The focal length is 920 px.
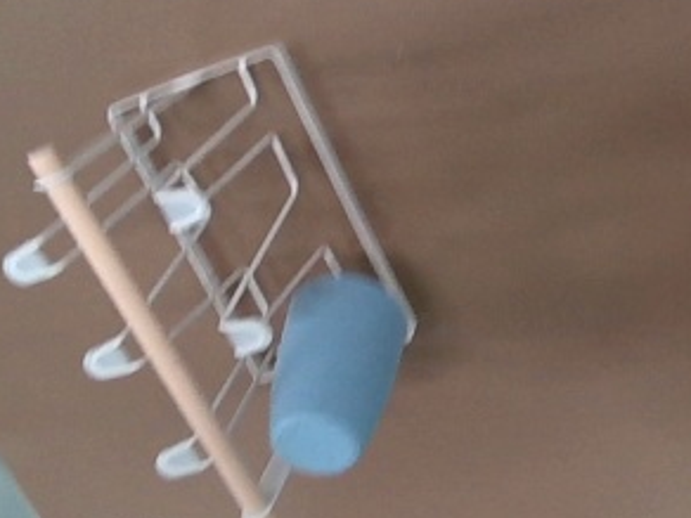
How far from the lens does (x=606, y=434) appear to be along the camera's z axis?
67.8 cm

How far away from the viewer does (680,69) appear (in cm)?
53.3

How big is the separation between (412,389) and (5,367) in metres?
0.332

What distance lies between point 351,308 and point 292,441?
0.103 m

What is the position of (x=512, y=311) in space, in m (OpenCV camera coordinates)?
(0.119, 0.037, 0.648)

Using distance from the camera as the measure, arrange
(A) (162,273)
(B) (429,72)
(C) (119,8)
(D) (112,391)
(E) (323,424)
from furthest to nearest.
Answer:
(D) (112,391) → (A) (162,273) → (C) (119,8) → (B) (429,72) → (E) (323,424)

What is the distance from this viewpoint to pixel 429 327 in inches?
26.51

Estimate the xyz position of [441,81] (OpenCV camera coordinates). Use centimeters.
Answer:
(6.1, -11.3, 58.0)

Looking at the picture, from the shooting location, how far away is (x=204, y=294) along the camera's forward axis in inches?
27.79

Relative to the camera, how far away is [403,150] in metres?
0.611

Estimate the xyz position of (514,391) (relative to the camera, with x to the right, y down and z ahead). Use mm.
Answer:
(126, 99, 681)

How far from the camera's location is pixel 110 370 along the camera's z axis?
0.561 meters

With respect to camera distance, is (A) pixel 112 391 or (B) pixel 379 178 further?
(A) pixel 112 391

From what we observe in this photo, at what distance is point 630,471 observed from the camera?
0.690 meters

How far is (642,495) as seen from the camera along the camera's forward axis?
27.49 inches

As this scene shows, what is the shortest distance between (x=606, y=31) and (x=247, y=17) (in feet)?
0.747

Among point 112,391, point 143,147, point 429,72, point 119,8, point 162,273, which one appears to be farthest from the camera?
point 112,391

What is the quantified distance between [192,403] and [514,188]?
24.1 cm

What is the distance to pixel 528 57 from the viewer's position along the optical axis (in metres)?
0.556

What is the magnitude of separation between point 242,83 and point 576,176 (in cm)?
22.7

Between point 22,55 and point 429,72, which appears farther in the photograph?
point 22,55

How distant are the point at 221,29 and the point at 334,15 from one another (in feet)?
0.252
